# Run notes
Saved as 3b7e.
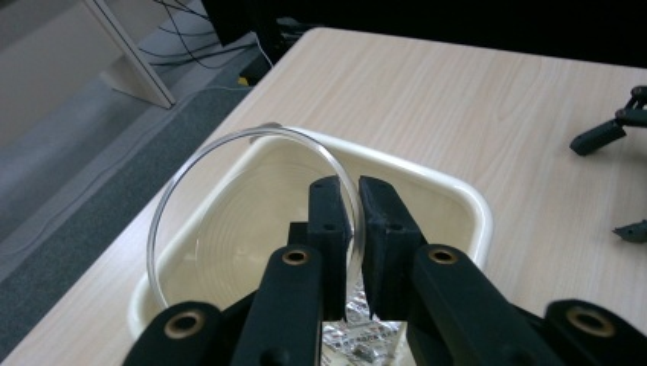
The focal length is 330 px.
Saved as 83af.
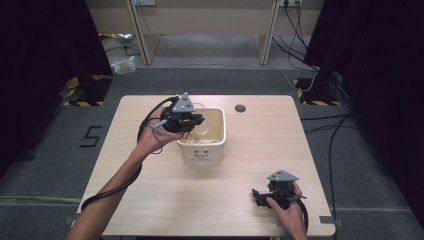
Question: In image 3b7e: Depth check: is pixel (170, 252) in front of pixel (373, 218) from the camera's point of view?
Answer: no

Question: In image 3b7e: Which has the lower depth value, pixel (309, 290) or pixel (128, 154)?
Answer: pixel (309, 290)

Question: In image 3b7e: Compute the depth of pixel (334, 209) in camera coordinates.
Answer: ~90 mm

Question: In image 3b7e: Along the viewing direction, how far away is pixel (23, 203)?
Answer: ~1465 mm

